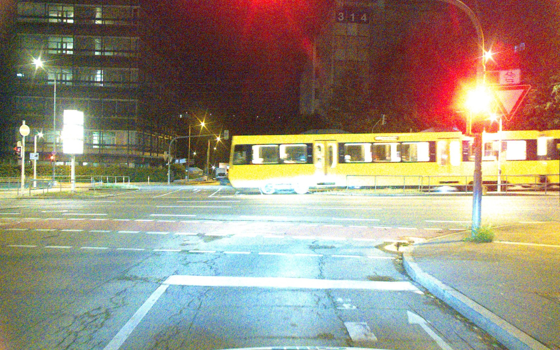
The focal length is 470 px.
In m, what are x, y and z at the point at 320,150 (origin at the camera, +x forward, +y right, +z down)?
(28.12, 2.16, -1.25)

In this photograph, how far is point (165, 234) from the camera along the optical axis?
11.3m

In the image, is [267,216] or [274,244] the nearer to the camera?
[274,244]

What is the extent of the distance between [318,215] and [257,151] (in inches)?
491

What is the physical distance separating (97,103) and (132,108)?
4510mm

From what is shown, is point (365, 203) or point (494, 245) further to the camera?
point (365, 203)

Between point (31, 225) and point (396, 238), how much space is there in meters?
9.67

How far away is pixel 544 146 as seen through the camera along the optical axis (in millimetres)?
27757

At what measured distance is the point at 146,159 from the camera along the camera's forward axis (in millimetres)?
65733

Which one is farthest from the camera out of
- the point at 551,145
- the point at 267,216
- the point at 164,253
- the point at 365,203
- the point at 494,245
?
the point at 551,145

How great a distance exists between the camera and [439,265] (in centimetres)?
733

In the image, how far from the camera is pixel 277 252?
907cm

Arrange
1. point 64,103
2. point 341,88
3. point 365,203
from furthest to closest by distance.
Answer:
point 64,103
point 341,88
point 365,203

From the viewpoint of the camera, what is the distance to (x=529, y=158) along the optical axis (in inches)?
1080

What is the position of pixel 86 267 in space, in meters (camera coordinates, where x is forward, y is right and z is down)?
(7.42, -3.13, 1.44)

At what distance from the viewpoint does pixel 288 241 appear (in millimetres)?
10583

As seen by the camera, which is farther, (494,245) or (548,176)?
(548,176)

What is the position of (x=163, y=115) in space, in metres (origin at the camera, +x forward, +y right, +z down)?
(74.14, -19.13, -8.45)

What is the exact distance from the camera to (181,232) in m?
11.7

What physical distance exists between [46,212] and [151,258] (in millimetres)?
11403

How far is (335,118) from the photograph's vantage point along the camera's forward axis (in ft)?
180

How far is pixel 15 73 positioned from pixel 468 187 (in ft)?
188

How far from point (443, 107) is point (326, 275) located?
170 feet
